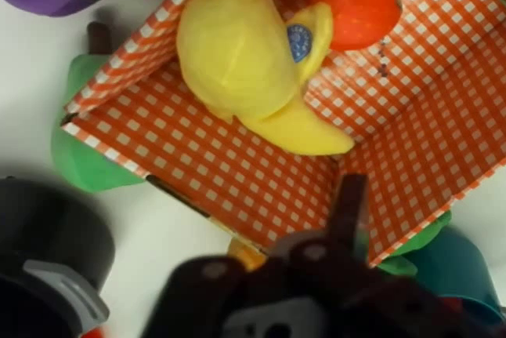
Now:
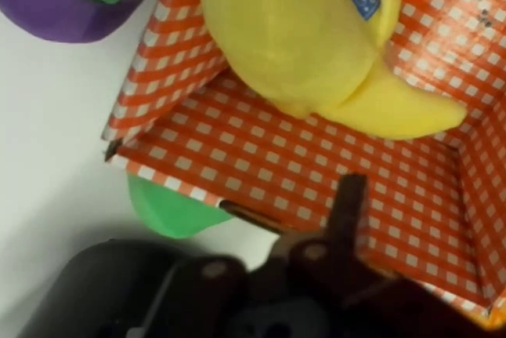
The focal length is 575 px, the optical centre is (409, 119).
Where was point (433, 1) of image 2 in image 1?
[348, 51]
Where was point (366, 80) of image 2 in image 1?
[285, 107]
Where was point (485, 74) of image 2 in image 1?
[373, 111]
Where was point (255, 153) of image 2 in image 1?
[180, 140]
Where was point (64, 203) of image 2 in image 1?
out of view
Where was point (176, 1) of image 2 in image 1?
[160, 25]
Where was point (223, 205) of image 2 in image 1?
[149, 178]
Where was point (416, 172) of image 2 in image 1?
[302, 176]
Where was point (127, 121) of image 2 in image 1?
[90, 101]
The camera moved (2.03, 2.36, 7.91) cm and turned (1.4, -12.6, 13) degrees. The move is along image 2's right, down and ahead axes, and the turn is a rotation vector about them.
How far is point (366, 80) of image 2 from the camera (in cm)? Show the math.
In image 1: (285, 107)
Lens distortion: small
Without the rotation = (285, 107) rotated by (-1.4, 12.6, -13) degrees = (414, 135)
Shift in y = 135 - 80 = 55 px
Pixels from centre = 135 - 119 = 16 px
Depth = (focal length × move down - pixels from centre × move ahead) / shift = (575 × 2.36 - 16 × 7.91) / 55 = (1357 - 126.56) / 55 = 1230.44 / 55 = 22.4 cm
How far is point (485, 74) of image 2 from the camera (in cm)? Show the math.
In image 1: (373, 111)
Lens distortion: small
Without the rotation = (373, 111) rotated by (-1.4, 12.6, -13) degrees = (500, 119)
Shift in y = 119 - 74 = 45 px
Pixels from centre = 119 - 119 = 0 px
Depth = (focal length × move down - pixels from centre × move ahead) / shift = (575 × 2.36 - 0 × 7.91) / 45 = (1357 - 0) / 45 = 1357 / 45 = 30.2 cm
